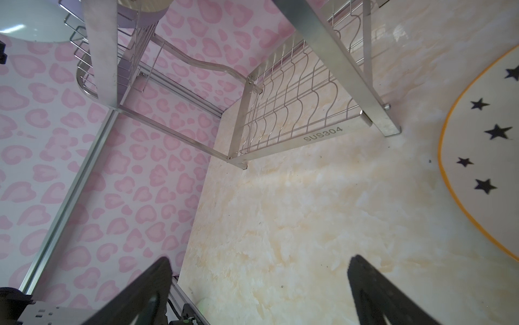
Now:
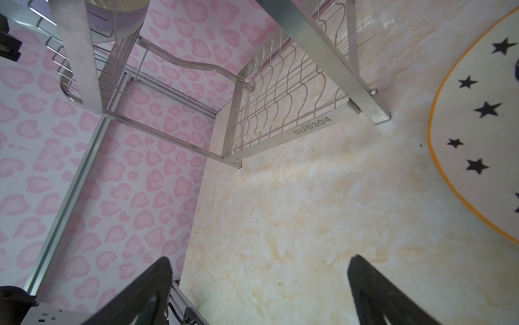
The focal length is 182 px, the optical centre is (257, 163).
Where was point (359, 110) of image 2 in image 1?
[371, 123]
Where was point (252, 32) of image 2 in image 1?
[264, 35]
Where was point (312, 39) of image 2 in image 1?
[333, 54]
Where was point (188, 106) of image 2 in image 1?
[195, 104]
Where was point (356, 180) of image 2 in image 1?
[363, 190]
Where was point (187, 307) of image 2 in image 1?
[186, 303]
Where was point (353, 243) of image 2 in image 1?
[358, 251]
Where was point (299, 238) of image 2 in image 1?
[304, 243]
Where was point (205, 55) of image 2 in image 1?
[216, 55]
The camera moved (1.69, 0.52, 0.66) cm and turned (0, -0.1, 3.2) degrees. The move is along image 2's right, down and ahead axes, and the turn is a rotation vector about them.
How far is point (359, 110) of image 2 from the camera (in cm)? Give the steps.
Match in image 1: (371, 123)
Lens distortion: small
With the camera's turn undone = (371, 123) rotated by (0, 0.1, -3.2) degrees = (369, 117)
Shift in x = 369 - 359 = 10 px
Pixels from centre = 369 - 257 = 112 px
Depth = (focal length · move right - pixels from centre · move ahead) / shift = (182 · 1.69 - 112 · 0.66) / 10 = (307.58 - 73.92) / 10 = 233.66 / 10 = 23.4 cm
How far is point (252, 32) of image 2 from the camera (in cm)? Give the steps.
Match in image 1: (264, 35)
Lens distortion: small, but non-square pixels can throw off triangulation
Depth by eye ≈ 55.1 cm
